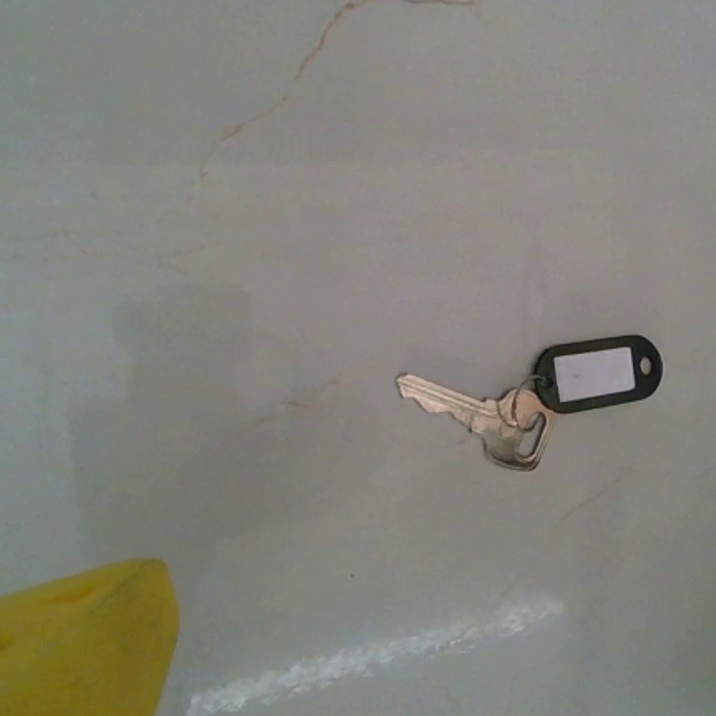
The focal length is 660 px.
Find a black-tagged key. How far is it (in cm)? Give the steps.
Position in the image: (585, 374)
Edges: (593, 341), (603, 405)
Span in the image = sqrt((603 - 593)^2 + (405 - 341)^2) = 65 px
Real span: about 2.1 cm
Depth = focal length * real span / span in the image = 660 * 2.1 / 65 = 21.3 cm
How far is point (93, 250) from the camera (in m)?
0.161
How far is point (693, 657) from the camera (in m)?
0.231
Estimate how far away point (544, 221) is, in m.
0.205
